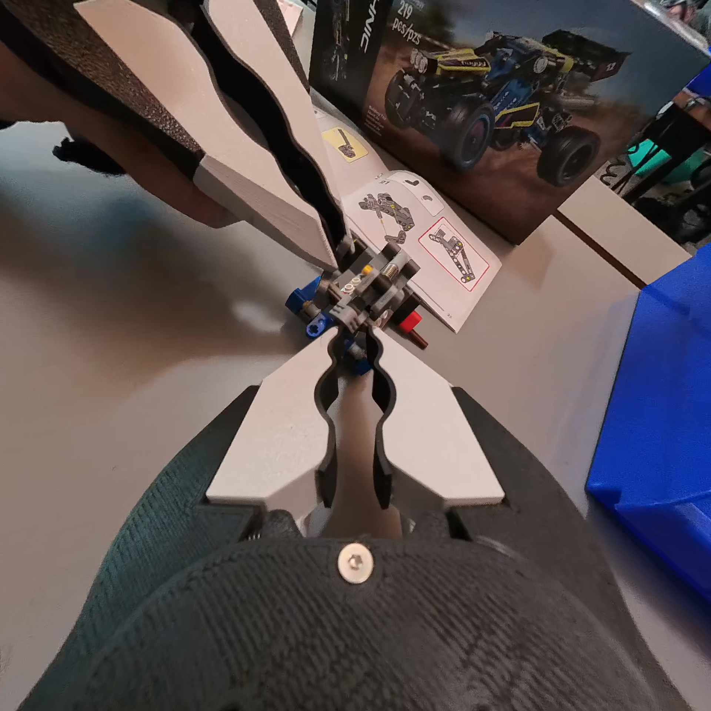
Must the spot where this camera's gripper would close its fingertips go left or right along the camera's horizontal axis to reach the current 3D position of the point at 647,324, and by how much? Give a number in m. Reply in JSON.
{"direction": "right", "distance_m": 0.261}

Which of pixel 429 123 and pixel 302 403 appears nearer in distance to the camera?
pixel 302 403

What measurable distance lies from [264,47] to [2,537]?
202mm

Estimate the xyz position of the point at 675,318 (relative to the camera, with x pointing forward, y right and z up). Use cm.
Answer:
(23.9, 25.6, 2.9)

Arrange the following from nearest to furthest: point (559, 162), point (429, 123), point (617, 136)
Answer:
point (617, 136) < point (559, 162) < point (429, 123)

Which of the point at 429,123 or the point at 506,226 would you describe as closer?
the point at 429,123

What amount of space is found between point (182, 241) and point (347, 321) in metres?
0.118

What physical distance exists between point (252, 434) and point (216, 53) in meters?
0.132

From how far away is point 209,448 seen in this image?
0.241 feet

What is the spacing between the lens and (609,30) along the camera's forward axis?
175mm

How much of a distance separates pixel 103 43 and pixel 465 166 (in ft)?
0.836

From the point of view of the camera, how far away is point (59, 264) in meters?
0.152

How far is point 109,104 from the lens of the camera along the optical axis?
8.4 centimetres

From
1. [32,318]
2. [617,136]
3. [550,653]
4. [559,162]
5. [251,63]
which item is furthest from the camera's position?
[559,162]

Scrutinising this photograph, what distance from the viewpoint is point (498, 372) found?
0.700 feet

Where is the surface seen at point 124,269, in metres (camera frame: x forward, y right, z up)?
(0.161, -0.125, 0.046)

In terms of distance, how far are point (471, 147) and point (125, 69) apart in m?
0.248

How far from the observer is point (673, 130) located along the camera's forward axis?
1.037 metres

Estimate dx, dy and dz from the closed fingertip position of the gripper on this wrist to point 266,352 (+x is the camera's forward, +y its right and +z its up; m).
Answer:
(0.014, -0.050, -0.013)

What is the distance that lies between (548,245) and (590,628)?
346 mm

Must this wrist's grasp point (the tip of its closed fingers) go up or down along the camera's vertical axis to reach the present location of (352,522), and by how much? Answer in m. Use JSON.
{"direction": "down", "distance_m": 0.095}

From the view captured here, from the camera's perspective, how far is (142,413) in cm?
13.6

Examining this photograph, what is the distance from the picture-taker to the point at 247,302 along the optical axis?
0.576 ft

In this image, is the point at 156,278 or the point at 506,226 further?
the point at 506,226

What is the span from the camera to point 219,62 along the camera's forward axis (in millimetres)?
108

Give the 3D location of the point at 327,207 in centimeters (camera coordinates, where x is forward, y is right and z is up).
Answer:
(13.2, -1.3, 6.5)

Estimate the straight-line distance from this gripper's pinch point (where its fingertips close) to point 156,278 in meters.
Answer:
0.114
